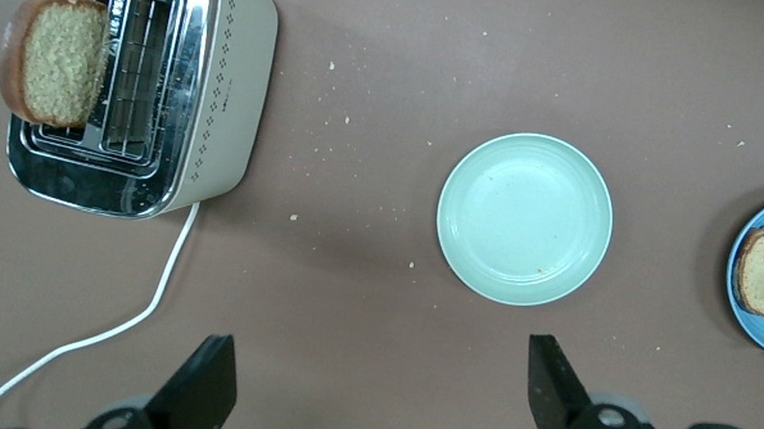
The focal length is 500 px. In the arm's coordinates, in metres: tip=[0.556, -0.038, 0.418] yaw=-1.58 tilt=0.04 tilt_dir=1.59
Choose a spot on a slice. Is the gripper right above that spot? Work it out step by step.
Slice: pixel (53, 52)
Where the gripper would land: (422, 177)
Offset right in the image ≈ -0.279 m
Offset up in the image ≈ 0.130 m
Image right, in the arm's axes = (cos(yaw), sin(yaw)) = (cos(-1.58), sin(-1.58)) = (-0.009, -1.000)
Image up, in the arm's axes = (-sin(yaw), cos(yaw)) = (1.000, -0.009)
Move = offset right × image right + offset up × image up = -0.279 × (-0.009, -1.000) + 0.130 × (1.000, -0.009) = (0.133, 0.278) m
New position = tip + move = (0.556, -0.038) + (0.133, 0.278) = (0.689, 0.240) m
Length of the move = √(0.133² + 0.278²) = 0.308 m
Lined up (within 0.02 m)? 0.308 ≥ 0.02, so no
